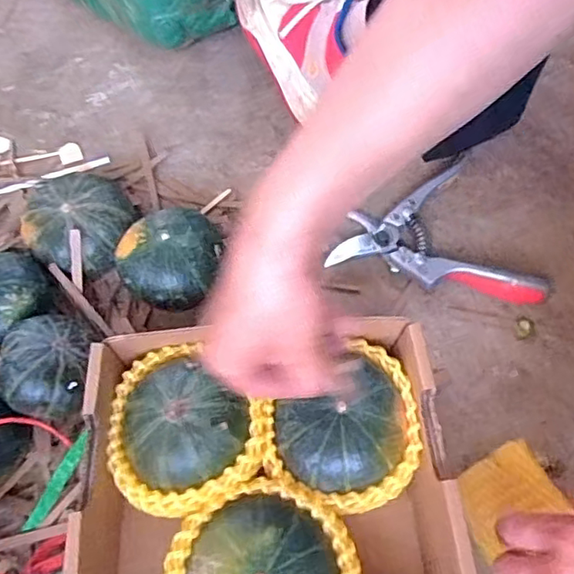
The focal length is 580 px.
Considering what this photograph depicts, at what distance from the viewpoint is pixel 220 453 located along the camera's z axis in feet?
1.172

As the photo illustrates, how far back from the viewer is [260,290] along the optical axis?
0.902 ft

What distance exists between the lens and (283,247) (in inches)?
10.64

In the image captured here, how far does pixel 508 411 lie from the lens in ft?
1.419

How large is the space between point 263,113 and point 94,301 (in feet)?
0.850

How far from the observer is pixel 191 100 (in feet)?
1.985

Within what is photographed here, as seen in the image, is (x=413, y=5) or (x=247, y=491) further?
(x=247, y=491)

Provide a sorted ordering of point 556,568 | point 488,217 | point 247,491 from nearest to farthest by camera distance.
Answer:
point 556,568, point 247,491, point 488,217

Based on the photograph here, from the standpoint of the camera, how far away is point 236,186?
0.547 metres

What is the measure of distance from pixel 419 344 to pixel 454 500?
0.333ft

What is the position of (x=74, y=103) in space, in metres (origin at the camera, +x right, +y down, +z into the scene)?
(-0.222, -0.191, 0.609)

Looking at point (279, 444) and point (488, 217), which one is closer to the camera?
point (279, 444)

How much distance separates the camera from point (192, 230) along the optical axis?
1.498ft

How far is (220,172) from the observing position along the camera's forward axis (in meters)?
0.558

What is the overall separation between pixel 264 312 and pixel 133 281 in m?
0.196

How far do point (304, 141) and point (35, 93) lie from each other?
1.526 feet

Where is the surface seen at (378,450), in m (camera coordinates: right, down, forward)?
(0.058, 0.103, 0.362)

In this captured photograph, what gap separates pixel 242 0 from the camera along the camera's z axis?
57.4 centimetres

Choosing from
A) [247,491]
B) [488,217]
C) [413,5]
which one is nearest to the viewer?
[413,5]

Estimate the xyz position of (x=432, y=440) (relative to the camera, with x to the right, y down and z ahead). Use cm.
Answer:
(9.5, 10.0, 37.2)

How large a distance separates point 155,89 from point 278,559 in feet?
1.583

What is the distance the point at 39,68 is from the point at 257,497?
1.717ft

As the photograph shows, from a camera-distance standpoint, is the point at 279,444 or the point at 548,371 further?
the point at 548,371
